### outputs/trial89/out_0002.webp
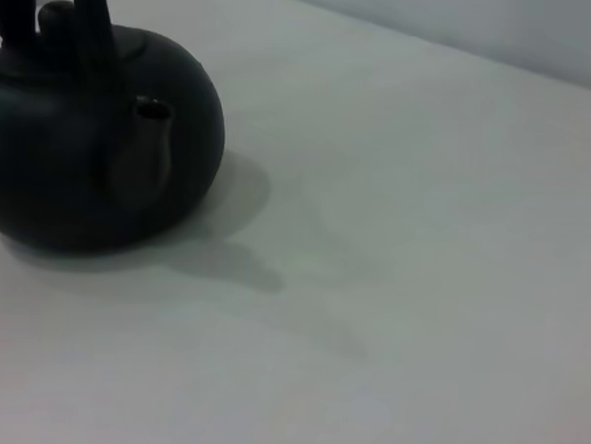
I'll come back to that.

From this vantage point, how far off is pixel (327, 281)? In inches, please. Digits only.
13.8

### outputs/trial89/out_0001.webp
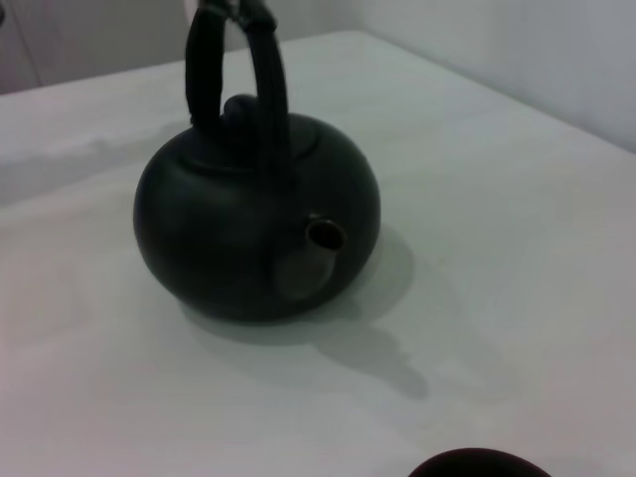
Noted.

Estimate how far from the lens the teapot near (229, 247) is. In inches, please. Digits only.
10.7

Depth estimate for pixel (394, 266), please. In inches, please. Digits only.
13.8

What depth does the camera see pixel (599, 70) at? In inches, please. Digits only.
17.5

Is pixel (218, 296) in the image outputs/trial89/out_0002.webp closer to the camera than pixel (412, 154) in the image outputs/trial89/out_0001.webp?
yep

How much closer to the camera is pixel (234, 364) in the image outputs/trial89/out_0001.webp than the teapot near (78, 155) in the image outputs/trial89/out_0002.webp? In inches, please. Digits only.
1.9

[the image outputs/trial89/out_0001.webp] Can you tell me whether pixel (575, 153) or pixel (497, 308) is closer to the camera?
pixel (497, 308)

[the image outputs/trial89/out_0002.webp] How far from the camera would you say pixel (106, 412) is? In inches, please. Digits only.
11.7

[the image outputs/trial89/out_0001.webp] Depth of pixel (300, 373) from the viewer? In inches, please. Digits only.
11.3

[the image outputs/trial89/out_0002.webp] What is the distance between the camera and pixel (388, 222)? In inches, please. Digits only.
15.2

